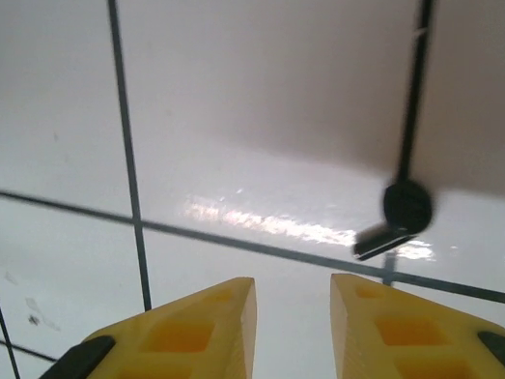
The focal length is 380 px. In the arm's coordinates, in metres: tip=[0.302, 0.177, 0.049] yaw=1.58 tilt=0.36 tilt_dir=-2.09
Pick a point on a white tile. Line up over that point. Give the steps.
White tile: pixel (46, 119)
Going straight down, the gripper lands at: (326, 224)
Error right in the picture ≈ -0.115 m
Error up in the picture ≈ 0.032 m
Picture right, in the arm's axes = (cos(yaw), sin(yaw)) = (cos(1.58), sin(1.58)) = (-0.009, 1.000)
Picture up, in the arm's axes = (-sin(yaw), cos(yaw)) = (-1.000, -0.009)
Move = error right × picture right + error up × picture up = -0.115 × (-0.009, 1.000) + 0.032 × (-1.000, -0.009) = (-0.031, -0.115) m
Goal = tip + move = (0.302, 0.177) + (-0.031, -0.115) = (0.271, 0.062) m
Distance to move = √((-0.031)² + (-0.115)²) = 0.119 m
Lined up before moving (within 0.02 m)? 0.119 ≥ 0.02, so no
